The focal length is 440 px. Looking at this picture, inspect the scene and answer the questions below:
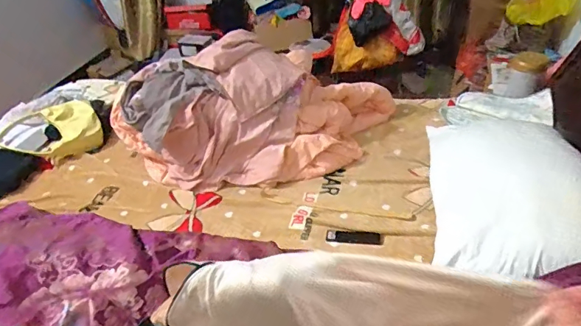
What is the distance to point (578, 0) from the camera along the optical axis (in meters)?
1.870

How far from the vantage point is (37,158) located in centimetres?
167.7

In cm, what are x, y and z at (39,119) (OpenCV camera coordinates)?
(-103.9, -18.0, 177.9)

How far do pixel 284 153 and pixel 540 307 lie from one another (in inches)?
44.09

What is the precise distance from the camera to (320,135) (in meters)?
1.418

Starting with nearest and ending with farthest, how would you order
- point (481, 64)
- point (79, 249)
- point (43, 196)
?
point (79, 249)
point (43, 196)
point (481, 64)

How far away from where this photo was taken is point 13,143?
1645 mm

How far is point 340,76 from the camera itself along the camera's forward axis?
8.447ft

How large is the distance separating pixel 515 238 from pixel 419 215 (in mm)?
315

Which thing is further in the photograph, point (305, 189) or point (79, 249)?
point (305, 189)

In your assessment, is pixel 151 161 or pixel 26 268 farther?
pixel 151 161

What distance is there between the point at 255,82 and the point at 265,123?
140mm

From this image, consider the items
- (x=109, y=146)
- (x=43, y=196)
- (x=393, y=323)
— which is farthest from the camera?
(x=109, y=146)

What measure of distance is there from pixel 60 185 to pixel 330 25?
1.955 metres

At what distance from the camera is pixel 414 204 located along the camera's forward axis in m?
1.292

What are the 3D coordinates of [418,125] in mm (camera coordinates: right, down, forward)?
(455, -135, 1578)

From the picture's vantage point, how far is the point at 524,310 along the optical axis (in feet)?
1.126

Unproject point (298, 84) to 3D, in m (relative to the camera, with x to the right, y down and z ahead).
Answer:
(0.027, -0.253, 1.416)

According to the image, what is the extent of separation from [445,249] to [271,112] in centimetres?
68.8

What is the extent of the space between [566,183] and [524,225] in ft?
0.468

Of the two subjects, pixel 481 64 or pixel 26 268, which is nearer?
pixel 26 268

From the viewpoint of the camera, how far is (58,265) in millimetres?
1129

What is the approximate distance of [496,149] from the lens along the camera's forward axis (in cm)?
119.7
